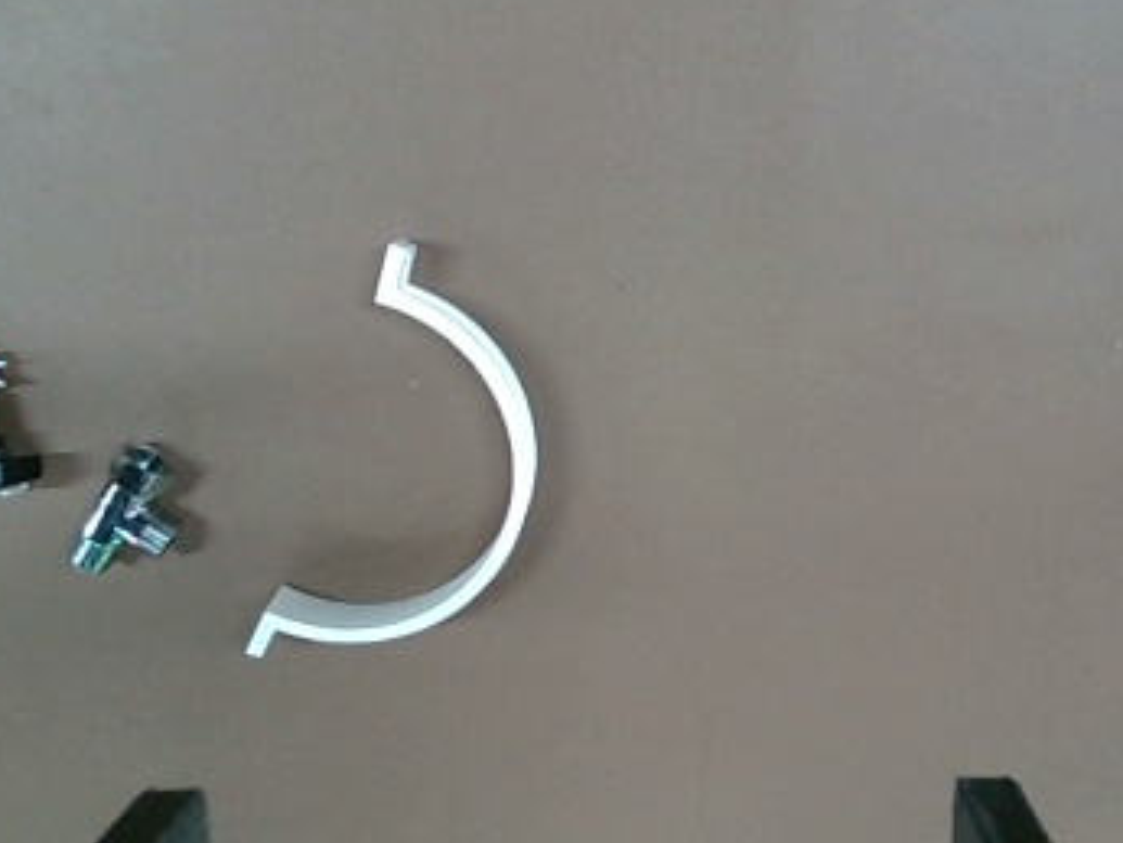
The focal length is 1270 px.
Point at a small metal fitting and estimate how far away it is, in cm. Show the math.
Location: (141, 476)
Edges: (101, 499), (174, 536)
Size in the image = sqrt((174 - 101)^2 + (536 - 499)^2) = 82 px
True size ≈ 3.5 cm
Distance from the camera = focal length * true size / size in the image = 1270 * 3.5 / 82 = 54.2 cm
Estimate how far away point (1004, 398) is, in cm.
55.5
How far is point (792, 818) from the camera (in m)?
0.591
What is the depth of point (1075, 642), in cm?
57.5
